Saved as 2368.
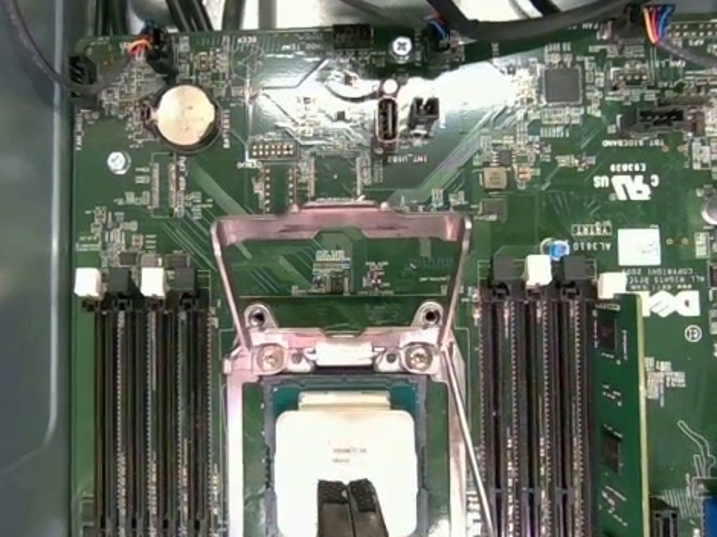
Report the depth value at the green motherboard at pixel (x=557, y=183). 0.198 m.
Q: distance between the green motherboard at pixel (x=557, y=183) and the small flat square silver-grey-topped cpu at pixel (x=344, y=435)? 0.105 m.
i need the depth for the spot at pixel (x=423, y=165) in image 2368 0.197 m.
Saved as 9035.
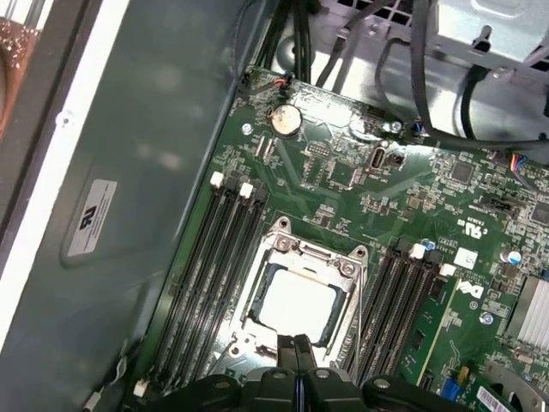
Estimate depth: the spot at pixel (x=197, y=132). 0.201 m.
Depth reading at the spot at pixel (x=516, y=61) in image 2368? 0.199 m.
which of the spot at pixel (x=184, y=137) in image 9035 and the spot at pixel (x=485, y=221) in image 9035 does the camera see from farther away The spot at pixel (x=485, y=221) in image 9035.
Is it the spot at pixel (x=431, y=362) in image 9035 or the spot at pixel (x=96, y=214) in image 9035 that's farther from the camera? The spot at pixel (x=431, y=362) in image 9035.
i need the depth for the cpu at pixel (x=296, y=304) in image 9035 0.223 m.
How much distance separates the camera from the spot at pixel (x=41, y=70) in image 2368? 0.179 m.
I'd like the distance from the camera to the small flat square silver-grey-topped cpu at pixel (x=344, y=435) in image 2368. 0.187 m.
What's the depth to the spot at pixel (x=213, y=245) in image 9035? 0.232 m.
